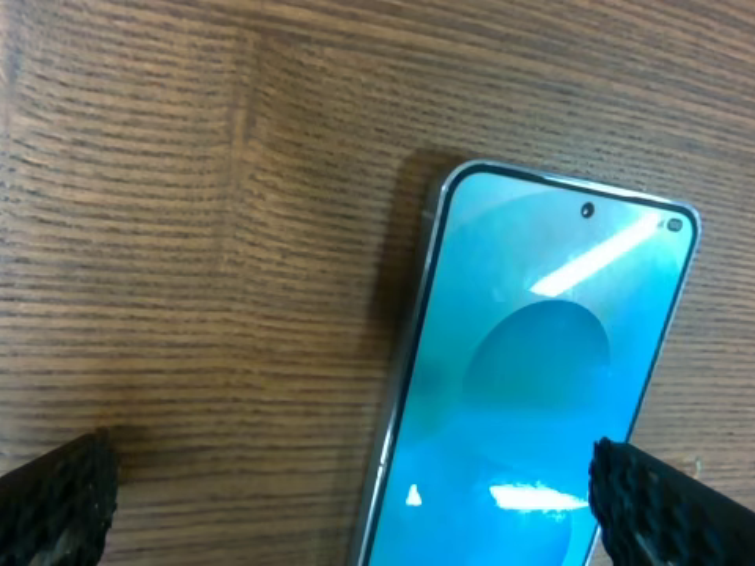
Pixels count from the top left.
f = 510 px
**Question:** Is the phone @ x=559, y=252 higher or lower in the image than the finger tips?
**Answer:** higher

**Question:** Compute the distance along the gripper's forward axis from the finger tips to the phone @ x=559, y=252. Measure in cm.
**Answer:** 3.2 centimeters

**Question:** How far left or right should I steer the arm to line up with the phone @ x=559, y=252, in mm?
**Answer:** 44 millimeters to the right

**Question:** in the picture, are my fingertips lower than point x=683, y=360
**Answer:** yes

